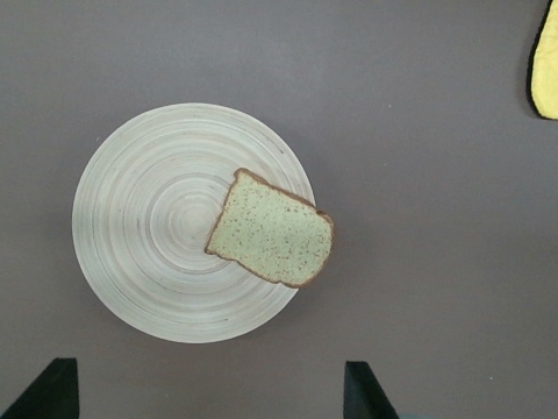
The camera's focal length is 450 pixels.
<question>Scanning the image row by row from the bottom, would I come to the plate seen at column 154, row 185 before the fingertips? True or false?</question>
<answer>False</answer>
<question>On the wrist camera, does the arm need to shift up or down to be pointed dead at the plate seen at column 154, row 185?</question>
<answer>Up</answer>
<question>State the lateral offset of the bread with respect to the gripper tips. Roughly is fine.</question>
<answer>Right by 4 cm</answer>
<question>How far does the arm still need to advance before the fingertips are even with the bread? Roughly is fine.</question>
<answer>Around 38 cm</answer>
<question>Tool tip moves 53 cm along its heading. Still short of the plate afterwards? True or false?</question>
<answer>False</answer>
